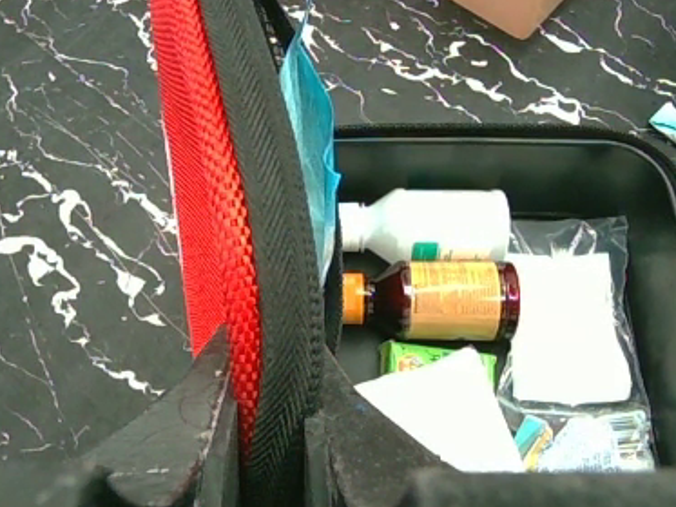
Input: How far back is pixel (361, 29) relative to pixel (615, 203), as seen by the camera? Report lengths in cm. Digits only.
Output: 11.1
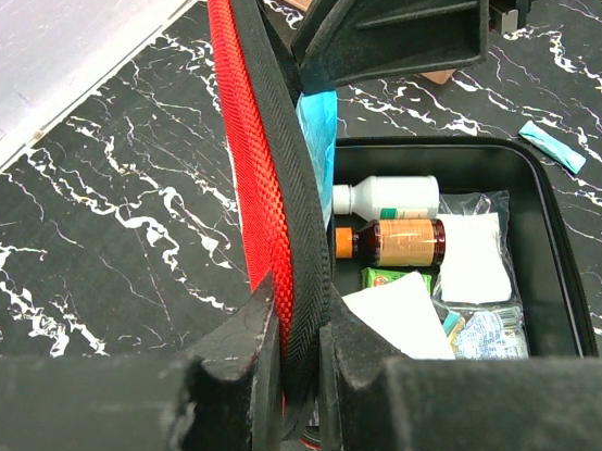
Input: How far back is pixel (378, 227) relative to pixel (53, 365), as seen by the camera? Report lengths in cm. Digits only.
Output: 35.1
